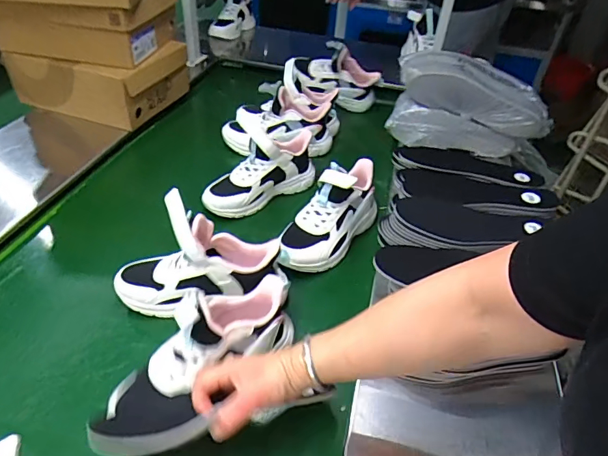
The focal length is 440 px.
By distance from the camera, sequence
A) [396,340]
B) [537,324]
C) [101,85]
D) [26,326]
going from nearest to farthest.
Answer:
[537,324] → [396,340] → [26,326] → [101,85]

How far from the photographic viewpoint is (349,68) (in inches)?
42.81

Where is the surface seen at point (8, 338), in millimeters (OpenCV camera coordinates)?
(-373, 139, 553)

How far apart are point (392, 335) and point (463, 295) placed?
7.1 centimetres

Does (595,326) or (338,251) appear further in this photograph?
(338,251)

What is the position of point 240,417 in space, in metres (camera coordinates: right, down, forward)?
(-0.057, 0.171, 0.398)

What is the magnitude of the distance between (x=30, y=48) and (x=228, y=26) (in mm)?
747

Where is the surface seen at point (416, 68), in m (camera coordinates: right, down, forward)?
(0.219, -0.311, 0.857)

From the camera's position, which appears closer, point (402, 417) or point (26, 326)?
point (402, 417)

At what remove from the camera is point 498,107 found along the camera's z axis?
858mm

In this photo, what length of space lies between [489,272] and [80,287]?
0.53 metres

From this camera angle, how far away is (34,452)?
1.466 feet

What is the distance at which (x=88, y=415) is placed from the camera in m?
0.49

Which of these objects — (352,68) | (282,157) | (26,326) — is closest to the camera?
(26,326)

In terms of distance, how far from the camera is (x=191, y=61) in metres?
1.26

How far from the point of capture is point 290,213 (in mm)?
829

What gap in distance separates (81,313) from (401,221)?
46.0 cm

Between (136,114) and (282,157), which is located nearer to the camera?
(282,157)

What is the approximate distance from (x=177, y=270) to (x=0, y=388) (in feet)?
0.77

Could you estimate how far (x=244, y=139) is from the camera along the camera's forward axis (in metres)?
0.91

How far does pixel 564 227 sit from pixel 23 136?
0.99 meters

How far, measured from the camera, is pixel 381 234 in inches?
26.30

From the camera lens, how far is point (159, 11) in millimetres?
990
